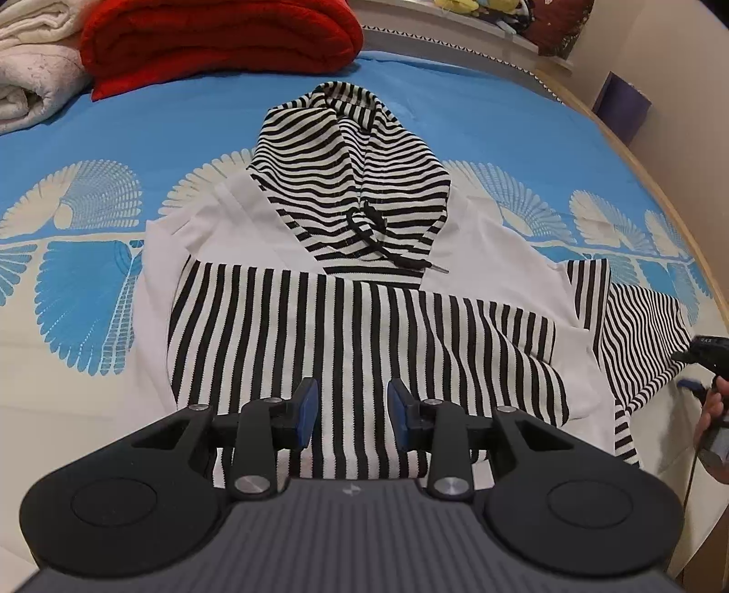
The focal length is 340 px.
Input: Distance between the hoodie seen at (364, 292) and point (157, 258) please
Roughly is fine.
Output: Roughly 21 cm
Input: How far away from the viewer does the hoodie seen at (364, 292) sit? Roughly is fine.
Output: Roughly 31 cm
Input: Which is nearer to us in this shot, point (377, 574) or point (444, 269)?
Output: Point (377, 574)
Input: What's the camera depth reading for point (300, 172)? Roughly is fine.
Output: Roughly 39 cm
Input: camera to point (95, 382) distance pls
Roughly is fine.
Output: Roughly 23 cm
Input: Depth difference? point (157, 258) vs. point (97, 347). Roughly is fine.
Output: Roughly 5 cm
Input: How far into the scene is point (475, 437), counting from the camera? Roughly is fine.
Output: Roughly 9 cm
